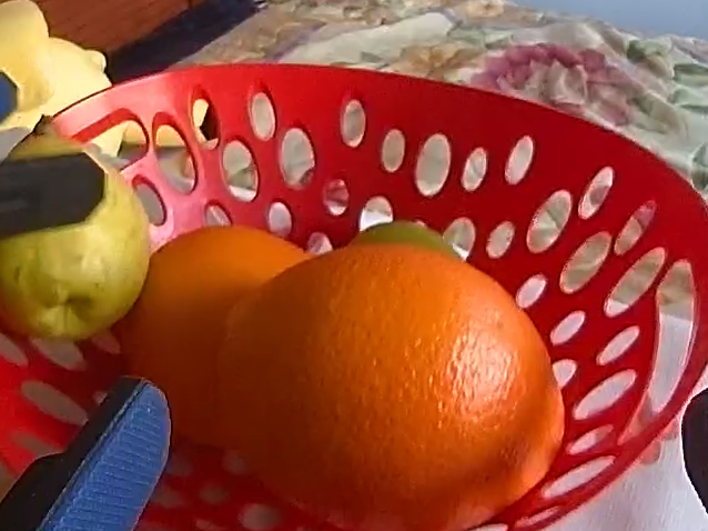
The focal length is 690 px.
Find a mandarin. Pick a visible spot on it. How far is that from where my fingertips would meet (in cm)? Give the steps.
Where the fingertips would meet: pixel (431, 382), depth ≈ 12.9 cm
Mandarin: pixel (391, 393), depth ≈ 14.5 cm
Forward = object depth - fingertip depth = 14.5 - 12.9 = 1.6 cm
Right of the fingertips ≈ -0.9 cm
Down from the fingertips ≈ 0.7 cm
Distance = √(forward² + right² + down²) = √(1.6² + (-0.9)² + 0.7²) = 2.0 cm
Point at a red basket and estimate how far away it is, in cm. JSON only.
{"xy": [576, 218], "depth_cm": 25.9}
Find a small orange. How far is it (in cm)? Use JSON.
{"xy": [200, 273], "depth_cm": 20.6}
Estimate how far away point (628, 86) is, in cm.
105.7
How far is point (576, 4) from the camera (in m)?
2.011
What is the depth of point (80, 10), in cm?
98.7
